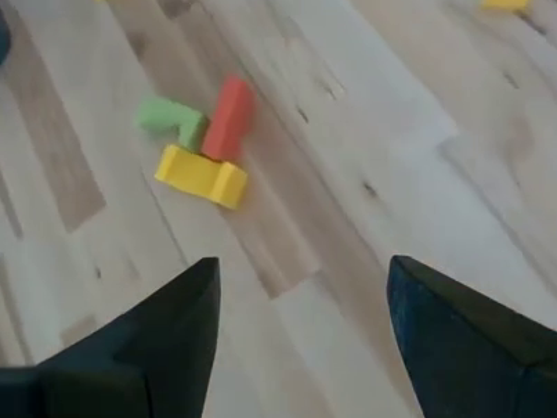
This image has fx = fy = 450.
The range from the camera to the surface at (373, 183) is 31.9 centimetres.
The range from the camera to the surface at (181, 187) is 34.8 centimetres.
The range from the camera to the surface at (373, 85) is 33.3 centimetres.
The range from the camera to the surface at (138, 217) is 37.2 centimetres.
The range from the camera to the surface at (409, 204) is 31.0 centimetres.
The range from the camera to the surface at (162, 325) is 7.0 centimetres.
